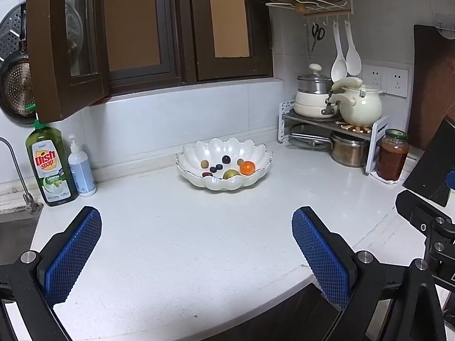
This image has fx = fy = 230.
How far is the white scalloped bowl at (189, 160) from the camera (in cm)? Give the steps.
Real size ≈ 27.3 cm
Edge pixels: (176, 165), (270, 163)
Size in the image = √((270 − 176)² + (165 − 163)²) = 94 px
Distance from the camera = focal length × real size / size in the image = 230 × 27.3 / 94 = 66.8 cm
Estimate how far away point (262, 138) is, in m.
0.926
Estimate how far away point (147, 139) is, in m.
0.754
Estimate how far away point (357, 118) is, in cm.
60.3
